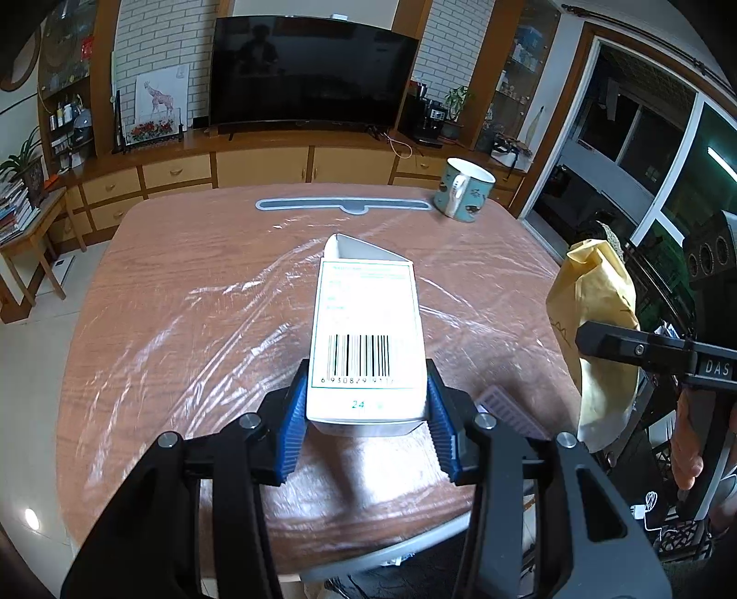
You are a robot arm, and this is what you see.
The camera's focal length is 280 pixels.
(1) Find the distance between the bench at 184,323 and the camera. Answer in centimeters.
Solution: 21.3 cm
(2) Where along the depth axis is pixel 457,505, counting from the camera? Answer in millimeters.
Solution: 160 mm
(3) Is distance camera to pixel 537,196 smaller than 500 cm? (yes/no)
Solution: yes
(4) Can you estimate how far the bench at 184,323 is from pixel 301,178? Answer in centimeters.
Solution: 160.3 cm
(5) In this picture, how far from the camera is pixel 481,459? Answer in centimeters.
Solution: 6.3 cm
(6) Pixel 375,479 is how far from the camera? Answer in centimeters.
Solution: 16.7 cm
